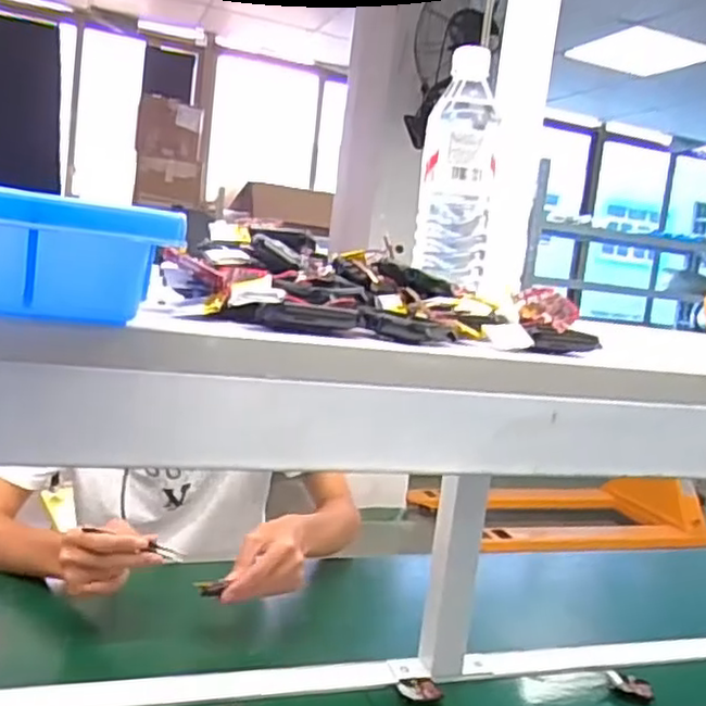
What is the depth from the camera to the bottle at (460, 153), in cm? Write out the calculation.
Edge pixels: (470, 45), (447, 282)
Physical size across the view: about 20.0 cm
Apparent size = sqrt((470 - 447)^2 + (282 - 45)^2) = 238 px
Focal length: about 740 px
Depth = focal length * physical size / apparent size = 740 * 20.0 / 238 = 62.2 cm
